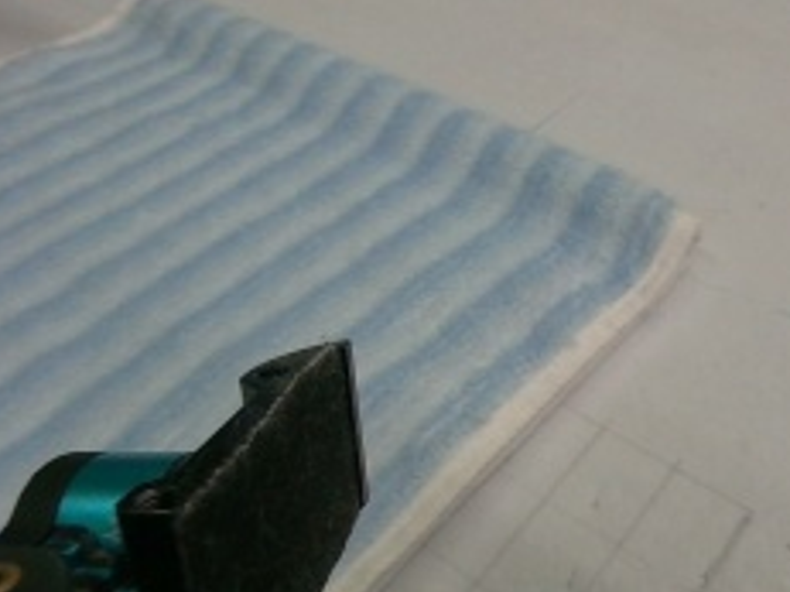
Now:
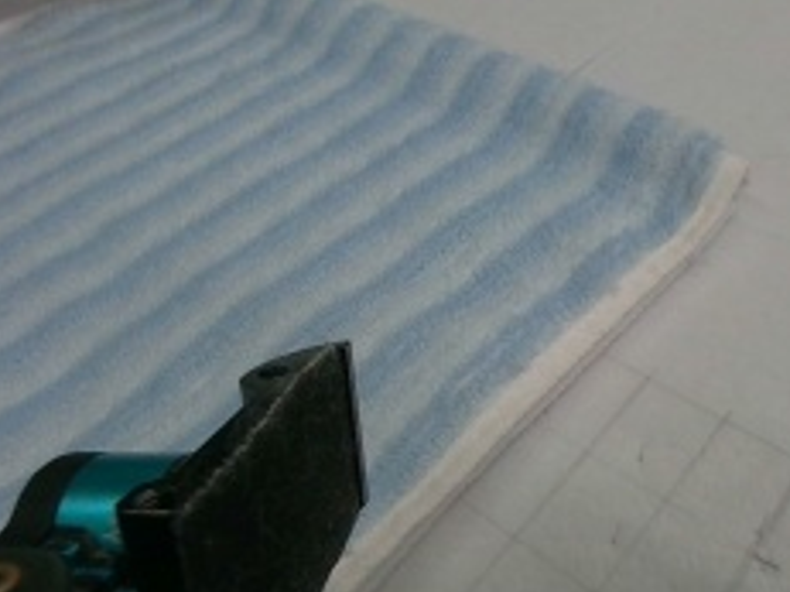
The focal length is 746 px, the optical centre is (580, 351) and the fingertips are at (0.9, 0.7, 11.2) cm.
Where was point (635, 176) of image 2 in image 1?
[593, 232]
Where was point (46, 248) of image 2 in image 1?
[19, 299]
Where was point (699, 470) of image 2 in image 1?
[650, 516]
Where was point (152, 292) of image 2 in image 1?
[126, 344]
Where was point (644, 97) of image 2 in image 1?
[601, 155]
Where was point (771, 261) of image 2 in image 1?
[720, 315]
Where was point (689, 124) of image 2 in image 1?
[644, 183]
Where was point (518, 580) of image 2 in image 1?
out of view
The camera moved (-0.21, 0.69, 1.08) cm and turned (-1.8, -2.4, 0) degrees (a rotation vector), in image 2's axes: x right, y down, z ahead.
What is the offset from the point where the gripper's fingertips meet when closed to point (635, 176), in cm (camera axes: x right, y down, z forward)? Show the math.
Same point in image 1: (593, 232)
Lens distortion: small
Without the rotation = (593, 232) rotated by (1.8, 2.4, 0) degrees = (624, 208)
Shift in y = 208 - 176 = 32 px
Pixels from centre = 208 - 351 = -143 px
Depth = (focal length * move down - pixels from centre * move ahead) / shift = (746 * 0.69 - (-143) * 1.08) / 32 = (514.74 - (-154.44)) / 32 = 669.18 / 32 = 20.9 cm
Right of the camera = (x - centre x) * depth / focal length = (635 - 580) * 20.9 / 746 = 1.5 cm
Down from the camera = (y - centre y) * depth / focal length = (176 - 351) * 20.9 / 746 = -4.9 cm
From the fingertips = (right, down, depth) - fingertips = (1.5, -4.9, 20.9) - (0.9, 0.7, 11.2) = (0.6, -5.6, 9.7) cm
Is that point where the fingertips would close? no
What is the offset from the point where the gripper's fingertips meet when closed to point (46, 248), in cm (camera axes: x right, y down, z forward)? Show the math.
Same point in image 1: (19, 299)
Lens distortion: small
Without the rotation = (19, 299) rotated by (1.8, 2.4, 0) degrees = (65, 277)
Shift in y = 277 - 248 = 29 px
Pixels from centre = 277 - 351 = -74 px
Depth = (focal length * move down - pixels from centre * move ahead) / shift = (746 * 0.69 - (-74) * 1.08) / 29 = (514.74 - (-79.92)) / 29 = 594.66 / 29 = 20.5 cm
Right of the camera = (x - centre x) * depth / focal length = (46 - 580) * 20.5 / 746 = -14.7 cm
Down from the camera = (y - centre y) * depth / focal length = (248 - 351) * 20.5 / 746 = -2.8 cm
From the fingertips = (right, down, depth) - fingertips = (-14.7, -2.8, 20.5) - (0.9, 0.7, 11.2) = (-15.6, -3.5, 9.3) cm
Is that point where the fingertips would close? no
